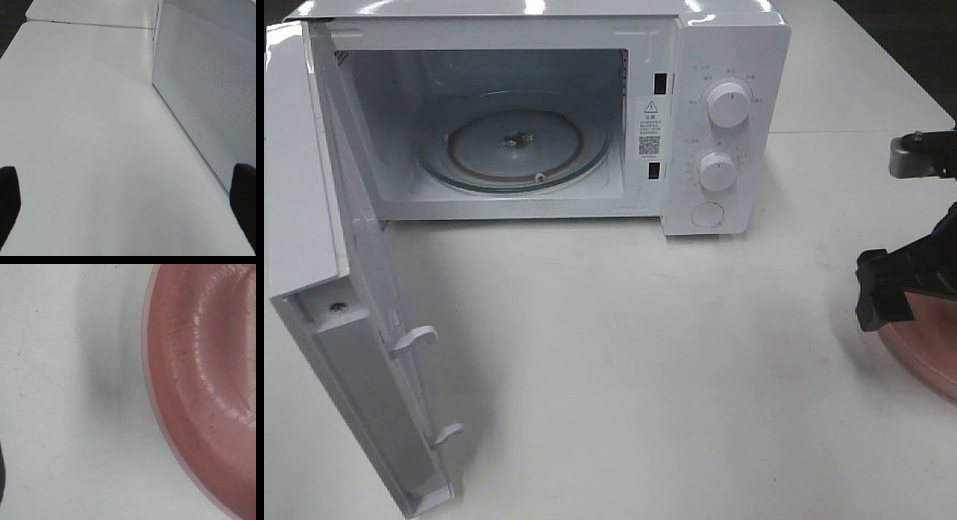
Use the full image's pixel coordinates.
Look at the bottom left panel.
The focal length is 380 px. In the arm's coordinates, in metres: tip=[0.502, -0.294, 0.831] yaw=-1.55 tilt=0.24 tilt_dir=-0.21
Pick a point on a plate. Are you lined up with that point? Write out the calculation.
Plate: at (231, 371)
Going straight down, the gripper lands at: (135, 387)
Gap right in the picture: about 0.051 m
Gap up in the picture: about 0.009 m
Picture right, in the arm's axes = (cos(yaw), sin(yaw)) = (cos(-1.55), sin(-1.55)) = (0.021, -1.000)
Picture up, in the arm's axes = (-sin(yaw), cos(yaw)) = (1.000, 0.021)
Move = gap right * picture right + gap up * picture up = 0.051 * (0.021, -1.000) + 0.009 * (1.000, 0.021) = (0.010, -0.051) m
Target = tip + move = (0.502, -0.294) + (0.010, -0.051) = (0.512, -0.345) m
Length of the move = sqrt(0.010^2 + (-0.051)^2) = 0.052 m
Lined up (within 0.02 m)? 0.052 >= 0.02, so no
